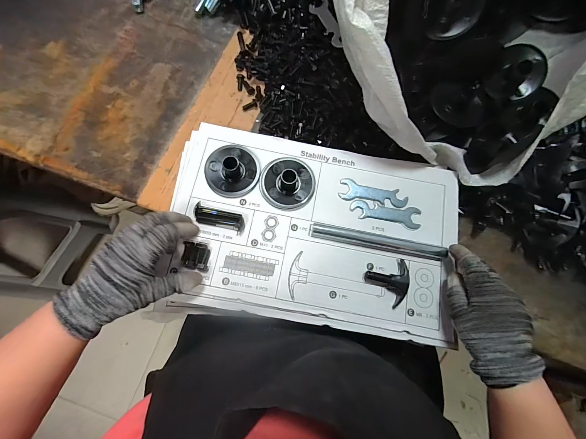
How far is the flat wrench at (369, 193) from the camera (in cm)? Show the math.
Edge pixels: (339, 193), (406, 204)
True size across the line of sight ≈ 9.4 cm
Size in pixels = √((406 - 339)² + (204 - 193)²) = 68 px
Focal length ≈ 260 px
Depth = focal length × true size / size in pixels = 260 × 9.4 / 68 = 35.9 cm
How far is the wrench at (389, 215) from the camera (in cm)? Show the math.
Edge pixels: (350, 205), (420, 215)
True size across the line of sight ≈ 9.5 cm
Size in pixels = √((420 - 350)² + (215 - 205)²) = 71 px
Depth = focal length × true size / size in pixels = 260 × 9.5 / 71 = 34.8 cm
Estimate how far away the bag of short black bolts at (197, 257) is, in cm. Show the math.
Edge pixels: (193, 241), (193, 270)
True size across the line of sight ≈ 3.6 cm
Size in pixels = 270 - 241 = 29 px
Depth = focal length × true size / size in pixels = 260 × 3.6 / 29 = 32.3 cm
